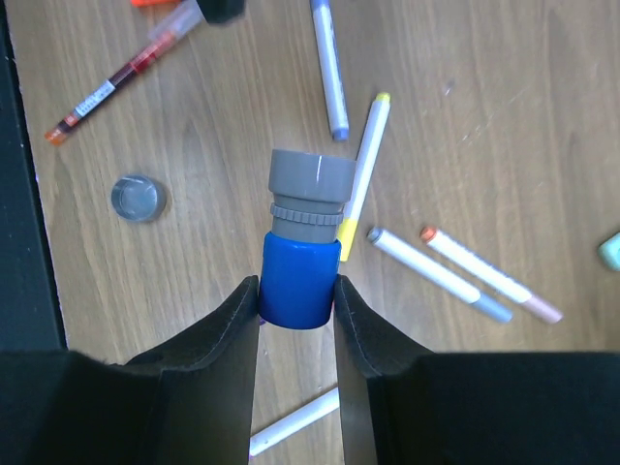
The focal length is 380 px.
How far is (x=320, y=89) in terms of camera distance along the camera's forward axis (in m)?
0.28

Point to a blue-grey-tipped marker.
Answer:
(329, 68)

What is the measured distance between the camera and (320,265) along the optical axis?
12.7 centimetres

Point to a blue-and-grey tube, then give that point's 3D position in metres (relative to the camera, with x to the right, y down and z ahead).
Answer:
[303, 237], at (-0.003, 0.001, 0.125)

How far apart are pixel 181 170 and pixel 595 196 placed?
314mm

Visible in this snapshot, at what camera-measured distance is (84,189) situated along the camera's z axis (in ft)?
0.88

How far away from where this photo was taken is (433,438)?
0.03 metres

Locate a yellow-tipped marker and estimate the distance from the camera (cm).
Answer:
(363, 174), 27.1 cm

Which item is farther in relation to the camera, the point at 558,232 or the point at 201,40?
the point at 558,232

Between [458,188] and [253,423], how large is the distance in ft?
0.78

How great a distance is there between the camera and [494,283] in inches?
11.10

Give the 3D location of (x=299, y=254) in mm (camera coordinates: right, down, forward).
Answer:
(-4, 6, 124)

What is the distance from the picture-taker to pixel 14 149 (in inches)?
10.35

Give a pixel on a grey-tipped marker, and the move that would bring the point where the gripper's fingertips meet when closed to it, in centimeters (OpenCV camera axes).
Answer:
[436,274], offset (9.6, 1.0, 12.7)

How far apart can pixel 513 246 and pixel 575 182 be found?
7.0cm

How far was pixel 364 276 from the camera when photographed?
0.925 ft

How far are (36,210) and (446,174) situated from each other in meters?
0.30

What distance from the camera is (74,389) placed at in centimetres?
3.3

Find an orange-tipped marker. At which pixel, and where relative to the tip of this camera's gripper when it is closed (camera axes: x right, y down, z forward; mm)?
(489, 274), offset (138, 10, 132)

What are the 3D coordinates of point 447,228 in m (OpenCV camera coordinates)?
(0.101, -0.005, 0.285)

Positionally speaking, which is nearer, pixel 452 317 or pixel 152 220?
pixel 152 220
